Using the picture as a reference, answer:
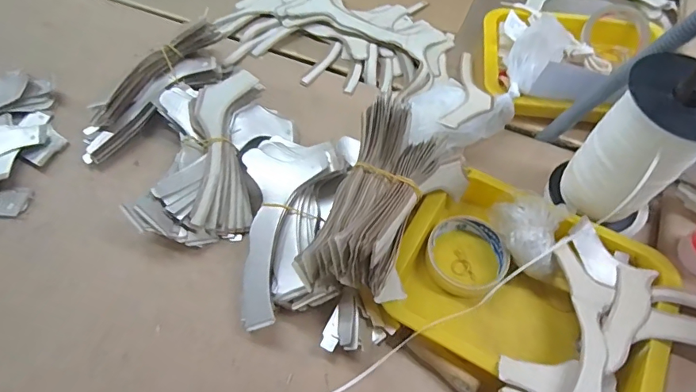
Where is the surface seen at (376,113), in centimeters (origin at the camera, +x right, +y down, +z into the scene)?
(2.9, -8.4, 46.3)

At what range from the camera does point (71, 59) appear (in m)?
0.64

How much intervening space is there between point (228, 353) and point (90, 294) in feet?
0.53

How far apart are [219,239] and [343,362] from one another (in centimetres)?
19.0

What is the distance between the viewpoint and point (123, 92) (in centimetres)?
55.4

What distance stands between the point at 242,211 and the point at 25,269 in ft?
0.75

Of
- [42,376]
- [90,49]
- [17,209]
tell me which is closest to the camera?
[42,376]

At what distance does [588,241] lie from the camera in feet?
1.54

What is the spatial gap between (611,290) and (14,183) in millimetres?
661

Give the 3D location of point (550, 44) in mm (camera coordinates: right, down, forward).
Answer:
(239, -179, 533)

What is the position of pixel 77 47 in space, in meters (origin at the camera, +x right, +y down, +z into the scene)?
(-0.385, -0.211, 0.643)

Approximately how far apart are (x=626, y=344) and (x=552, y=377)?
8.3 centimetres

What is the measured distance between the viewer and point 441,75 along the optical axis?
64.6 cm

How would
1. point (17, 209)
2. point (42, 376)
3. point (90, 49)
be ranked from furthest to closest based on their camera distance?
point (90, 49) → point (17, 209) → point (42, 376)

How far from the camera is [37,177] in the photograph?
53.7 cm

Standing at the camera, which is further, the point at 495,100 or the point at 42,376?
the point at 495,100

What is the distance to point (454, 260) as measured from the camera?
488mm

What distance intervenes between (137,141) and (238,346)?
0.970ft

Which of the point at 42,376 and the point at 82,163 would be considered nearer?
the point at 42,376

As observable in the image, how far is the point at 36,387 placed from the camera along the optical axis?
411 mm

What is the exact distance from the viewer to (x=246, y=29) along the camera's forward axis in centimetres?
69.5

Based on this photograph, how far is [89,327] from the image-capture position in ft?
1.45
